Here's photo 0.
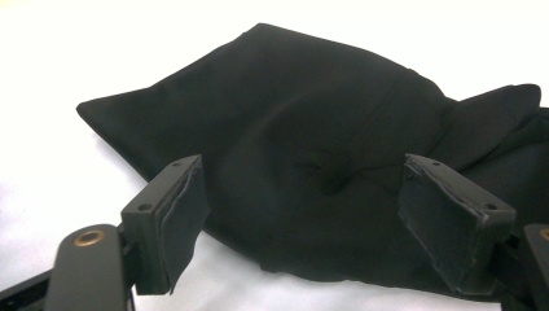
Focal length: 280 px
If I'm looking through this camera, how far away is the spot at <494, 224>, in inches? 2.5
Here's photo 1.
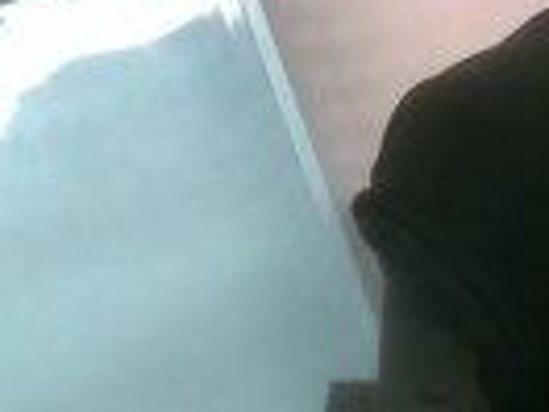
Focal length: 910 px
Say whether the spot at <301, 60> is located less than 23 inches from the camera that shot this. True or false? true
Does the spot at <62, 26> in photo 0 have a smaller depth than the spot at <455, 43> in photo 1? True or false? true
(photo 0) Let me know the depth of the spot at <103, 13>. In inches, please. 8.6
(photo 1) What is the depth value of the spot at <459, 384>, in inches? 3.3
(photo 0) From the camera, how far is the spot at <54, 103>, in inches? 6.5
